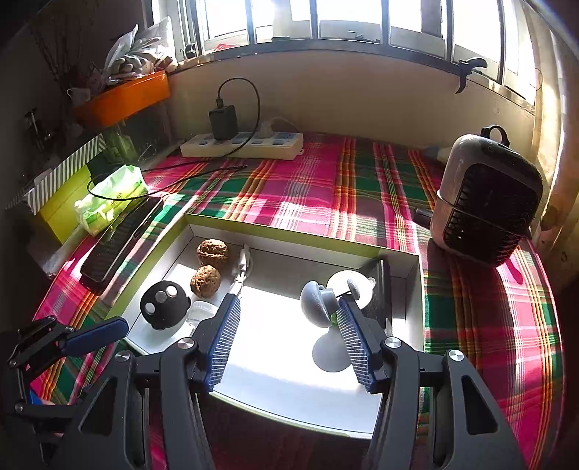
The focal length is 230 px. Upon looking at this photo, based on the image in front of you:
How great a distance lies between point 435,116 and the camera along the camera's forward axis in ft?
1.14

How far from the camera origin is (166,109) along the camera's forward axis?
1.506ft

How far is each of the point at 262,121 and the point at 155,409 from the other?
0.54m

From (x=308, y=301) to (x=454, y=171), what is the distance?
7.06 inches

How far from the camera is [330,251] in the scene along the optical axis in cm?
19.9

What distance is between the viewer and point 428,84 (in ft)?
1.01

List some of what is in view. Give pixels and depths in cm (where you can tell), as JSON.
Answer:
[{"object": "box", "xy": [303, 237], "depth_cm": 19.8}, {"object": "woven plaid cloth", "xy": [362, 187], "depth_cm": 30.7}, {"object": "heater", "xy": [487, 200]}, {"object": "black disc", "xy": [164, 303], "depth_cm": 16.8}, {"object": "white tray", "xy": [411, 286], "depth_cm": 17.1}]

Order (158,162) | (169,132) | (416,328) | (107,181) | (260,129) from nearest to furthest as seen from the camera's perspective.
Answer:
(416,328) → (107,181) → (260,129) → (158,162) → (169,132)

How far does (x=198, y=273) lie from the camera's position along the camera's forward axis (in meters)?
0.18

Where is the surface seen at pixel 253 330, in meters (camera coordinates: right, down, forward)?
(-0.029, 0.077, 0.169)

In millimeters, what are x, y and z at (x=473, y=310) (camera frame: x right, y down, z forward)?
(183, 72, 159)

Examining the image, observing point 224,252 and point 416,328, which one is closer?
point 416,328

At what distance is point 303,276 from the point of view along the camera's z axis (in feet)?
0.67

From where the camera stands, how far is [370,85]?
1.173 ft

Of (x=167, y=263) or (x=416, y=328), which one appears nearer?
(x=416, y=328)

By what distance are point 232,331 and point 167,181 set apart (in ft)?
1.17

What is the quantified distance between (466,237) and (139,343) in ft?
1.10

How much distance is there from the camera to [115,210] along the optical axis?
0.29m
